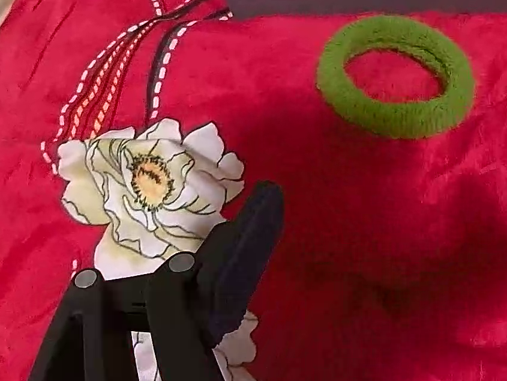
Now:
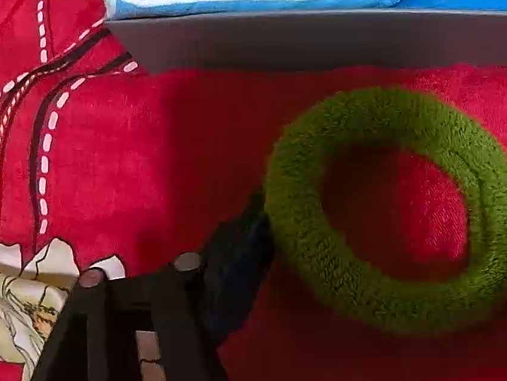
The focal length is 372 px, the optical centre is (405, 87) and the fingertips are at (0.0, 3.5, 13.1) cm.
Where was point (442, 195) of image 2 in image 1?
[423, 75]
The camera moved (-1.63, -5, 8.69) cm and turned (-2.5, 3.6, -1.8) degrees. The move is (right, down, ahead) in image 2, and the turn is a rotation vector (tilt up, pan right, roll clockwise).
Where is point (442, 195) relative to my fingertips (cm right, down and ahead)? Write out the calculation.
Same point in image 1: (423, 75)
Lens distortion: small
Corrected for the turn = (423, 75) rotated by (2.5, -3.6, 1.8) degrees = (400, 59)
Shift in y = 59 - 195 = -136 px
Pixels from centre = 59 - 87 = -28 px
Depth = (focal length * move down - pixels from centre * move ahead) / shift = (372 * (-5) - (-28) * 8.69) / (-136) = (-1860 - (-243.32)) / (-136) = -1616.68 / (-136) = 11.9 cm
Right of the camera = (x - centre x) * depth / focal length = (442 - 405) * 11.9 / 372 = 1.2 cm
Down from the camera = (y - centre y) * depth / focal length = (195 - 87) * 11.9 / 372 = 3.5 cm
From the fingertips = (right, down, depth) - fingertips = (1.2, 3.5, 11.9) - (0.0, 3.5, 13.1) = (1.2, 0.0, -1.2) cm
Between the fingers? yes
